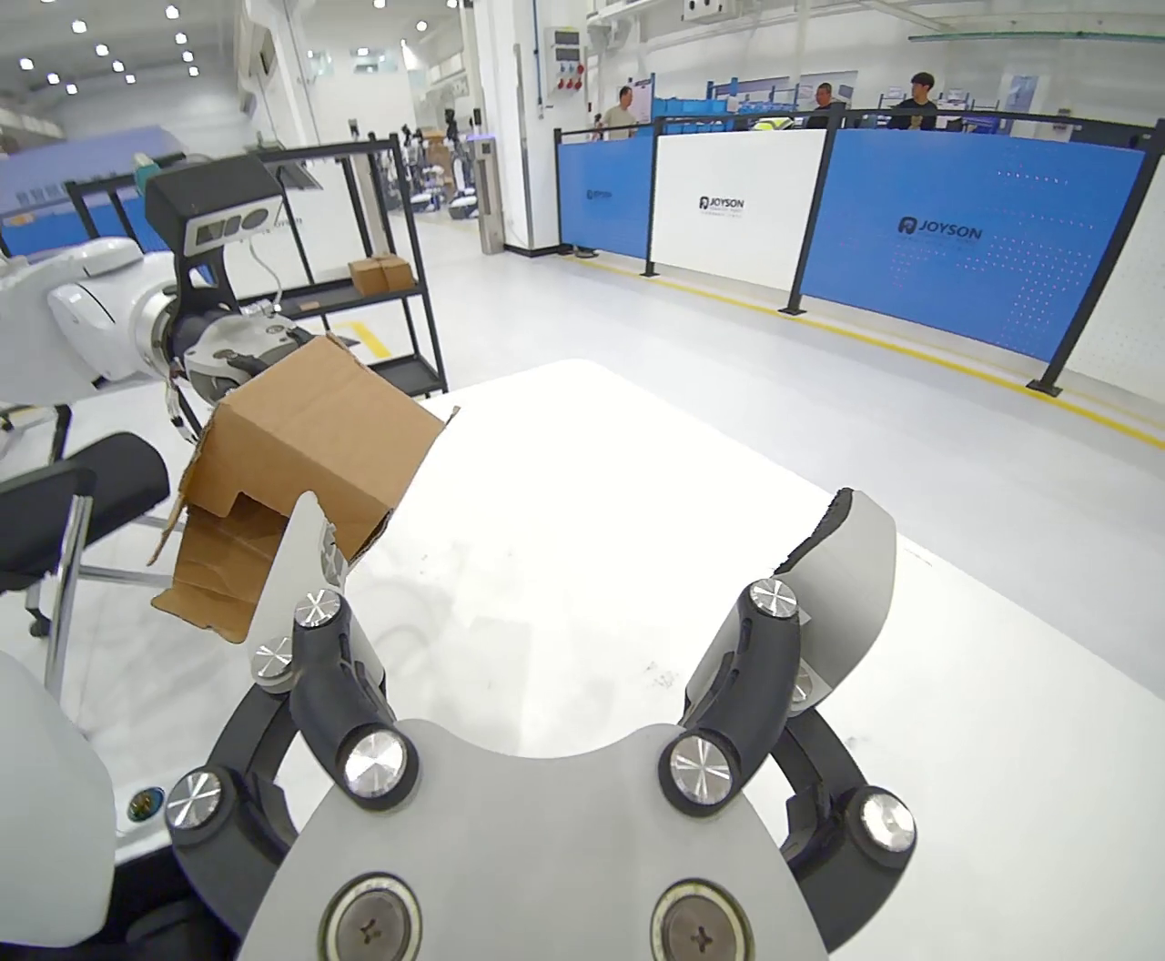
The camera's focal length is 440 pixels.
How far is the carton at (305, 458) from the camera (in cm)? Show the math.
Real size ≈ 15.4 cm
Edge pixels: (200, 627), (363, 366)
Apparent size = √((363 - 200)² + (627 - 366)²) = 308 px
Distance from the camera = focal length × real size / apparent size = 440 × 15.4 / 308 = 22.0 cm
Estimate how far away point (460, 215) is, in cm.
519.2
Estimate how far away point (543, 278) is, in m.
3.809
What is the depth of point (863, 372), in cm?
202.4
